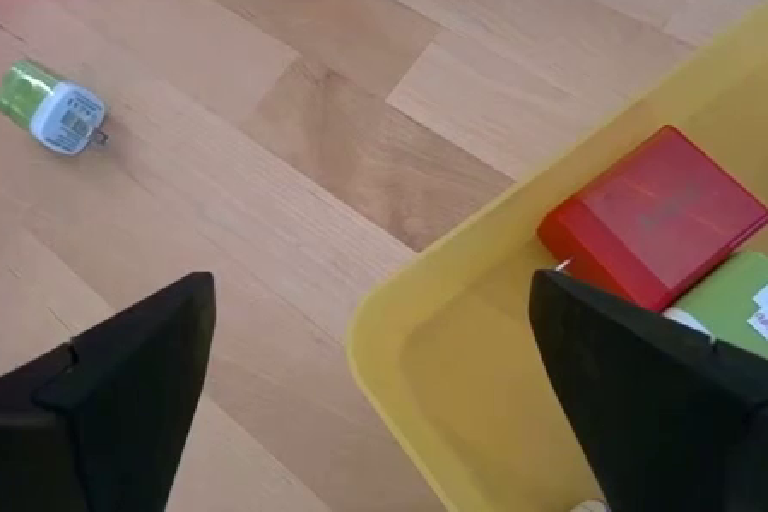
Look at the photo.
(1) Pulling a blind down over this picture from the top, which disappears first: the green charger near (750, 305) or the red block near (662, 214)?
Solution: the red block
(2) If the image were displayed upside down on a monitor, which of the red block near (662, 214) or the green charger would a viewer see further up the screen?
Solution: the green charger
